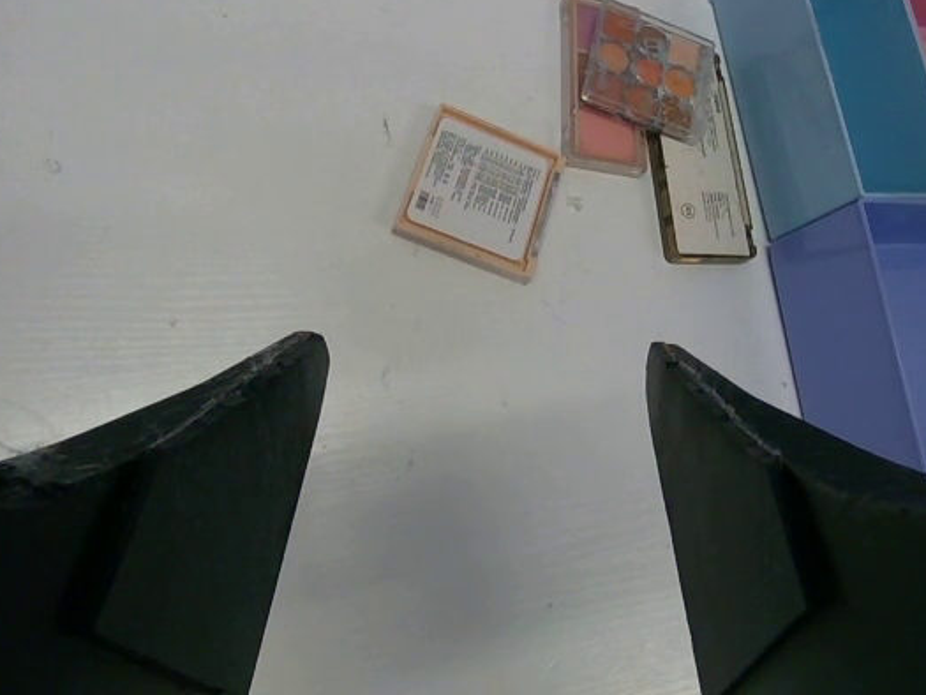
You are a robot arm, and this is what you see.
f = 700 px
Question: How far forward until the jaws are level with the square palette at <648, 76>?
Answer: 24.2 centimetres

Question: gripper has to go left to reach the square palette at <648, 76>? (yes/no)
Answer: no

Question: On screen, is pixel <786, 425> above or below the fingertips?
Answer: below

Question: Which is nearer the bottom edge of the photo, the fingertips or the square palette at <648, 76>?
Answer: the fingertips

